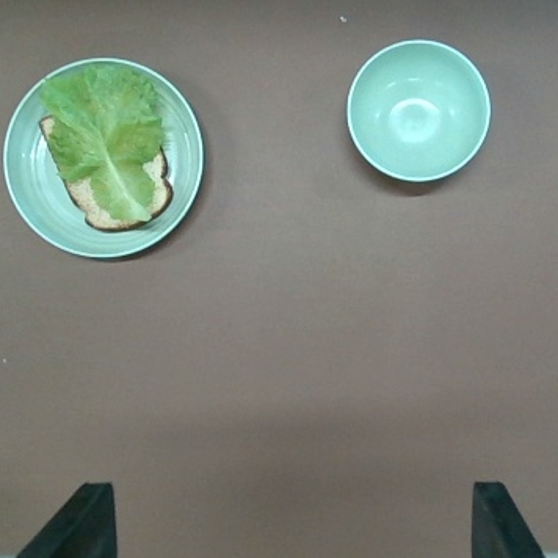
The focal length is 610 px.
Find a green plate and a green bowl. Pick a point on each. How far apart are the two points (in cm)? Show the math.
Green plate: pixel (44, 206), depth ~ 61.1 cm
Green bowl: pixel (417, 102), depth ~ 60.9 cm
Offset in the image plane ~ 39.0 cm
Depth offset = 61.1 - 60.9 = 0.2 cm
Distance = sqrt(offset in the image plane**2 + depth offset**2) = sqrt(39.0**2 + 0.2**2) = 39.0 cm
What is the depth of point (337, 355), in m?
0.621
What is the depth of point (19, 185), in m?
0.603
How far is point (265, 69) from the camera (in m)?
0.626
